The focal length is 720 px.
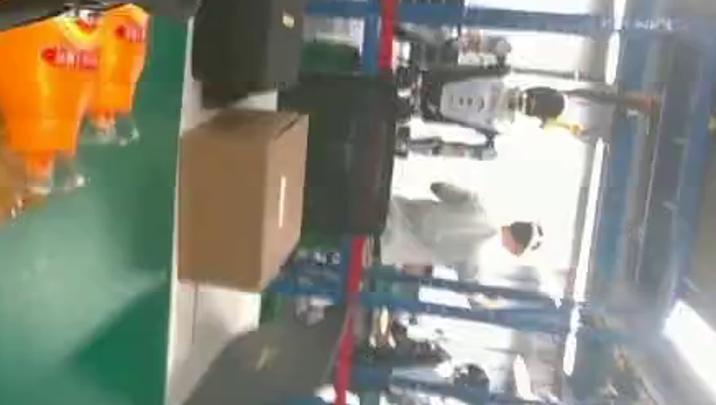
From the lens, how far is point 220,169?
0.95 metres

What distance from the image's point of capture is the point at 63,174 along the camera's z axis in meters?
0.49

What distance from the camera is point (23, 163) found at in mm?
472

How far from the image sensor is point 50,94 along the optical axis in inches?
18.16
